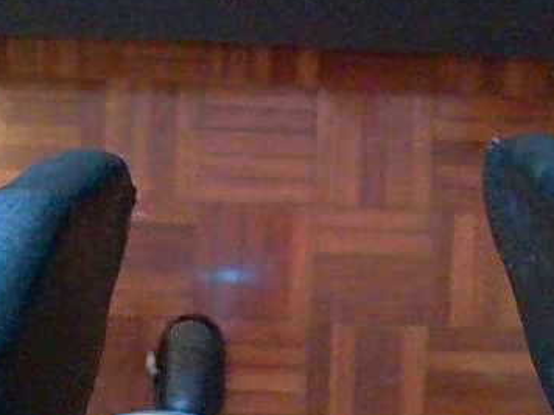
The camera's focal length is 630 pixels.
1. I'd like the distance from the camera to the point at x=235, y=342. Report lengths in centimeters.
approximately 68.4 centimeters
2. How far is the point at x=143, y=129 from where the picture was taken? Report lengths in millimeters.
approximately 687 millimeters
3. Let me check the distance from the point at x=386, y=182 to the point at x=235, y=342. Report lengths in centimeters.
approximately 24.1 centimeters
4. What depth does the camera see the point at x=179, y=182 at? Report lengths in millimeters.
approximately 687 millimeters
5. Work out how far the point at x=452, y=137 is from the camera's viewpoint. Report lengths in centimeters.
approximately 68.3 centimeters
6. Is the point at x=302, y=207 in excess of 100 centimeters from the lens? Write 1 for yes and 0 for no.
0
